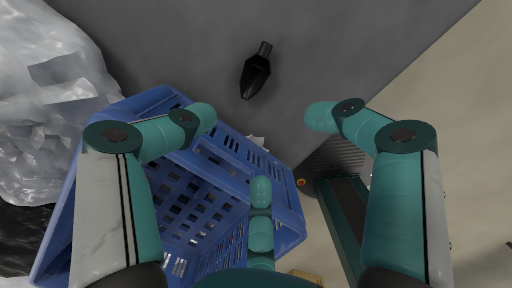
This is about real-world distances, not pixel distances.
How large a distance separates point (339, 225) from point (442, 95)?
963 millimetres

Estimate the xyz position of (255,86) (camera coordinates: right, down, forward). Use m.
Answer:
(-0.001, -0.101, 0.333)

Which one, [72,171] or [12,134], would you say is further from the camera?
[12,134]

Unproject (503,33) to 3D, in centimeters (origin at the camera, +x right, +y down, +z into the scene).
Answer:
(118.2, -52.8, 90.6)

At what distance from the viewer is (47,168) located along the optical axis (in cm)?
31.9

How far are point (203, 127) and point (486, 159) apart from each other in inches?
79.01

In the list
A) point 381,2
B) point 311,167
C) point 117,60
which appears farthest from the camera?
point 311,167

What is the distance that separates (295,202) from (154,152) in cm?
26.3

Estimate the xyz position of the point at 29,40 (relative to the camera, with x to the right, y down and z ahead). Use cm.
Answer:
(-28.4, -13.0, 23.7)

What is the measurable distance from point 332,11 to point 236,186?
292 mm

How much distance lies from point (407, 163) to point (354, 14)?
0.319 metres

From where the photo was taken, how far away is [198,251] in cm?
53.5

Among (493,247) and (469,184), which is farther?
(493,247)

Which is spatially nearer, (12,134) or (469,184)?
(12,134)

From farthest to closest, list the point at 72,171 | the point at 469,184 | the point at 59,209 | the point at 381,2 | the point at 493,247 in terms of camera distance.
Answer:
the point at 493,247 > the point at 469,184 > the point at 381,2 > the point at 59,209 > the point at 72,171

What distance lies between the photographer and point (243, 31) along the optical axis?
29.7 centimetres

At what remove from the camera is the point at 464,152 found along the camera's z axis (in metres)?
1.268

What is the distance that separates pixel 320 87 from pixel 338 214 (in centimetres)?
69.4

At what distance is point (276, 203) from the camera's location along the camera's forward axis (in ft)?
0.871

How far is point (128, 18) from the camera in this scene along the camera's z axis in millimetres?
287

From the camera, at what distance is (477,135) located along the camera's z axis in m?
1.200

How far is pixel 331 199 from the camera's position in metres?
0.914

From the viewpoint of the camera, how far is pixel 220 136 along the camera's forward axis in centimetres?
32.1
